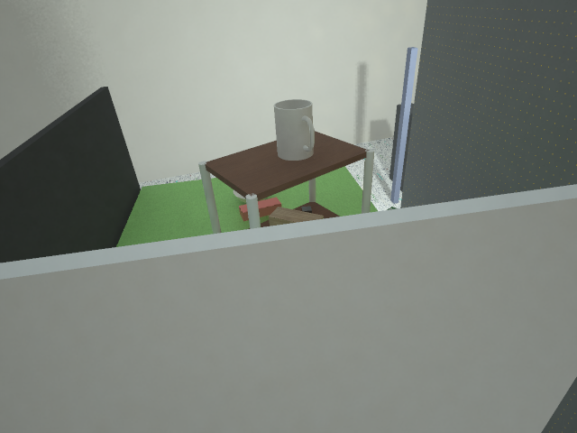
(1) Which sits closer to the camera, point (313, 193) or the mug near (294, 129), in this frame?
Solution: mug near (294, 129)
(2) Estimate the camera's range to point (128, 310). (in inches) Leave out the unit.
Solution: 10.7
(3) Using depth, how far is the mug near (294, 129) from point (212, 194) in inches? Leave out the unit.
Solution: 10.0
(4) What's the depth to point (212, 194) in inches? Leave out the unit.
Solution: 33.0
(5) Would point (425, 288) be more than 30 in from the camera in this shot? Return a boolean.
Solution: False
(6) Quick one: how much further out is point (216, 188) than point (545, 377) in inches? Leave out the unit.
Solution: 30.8
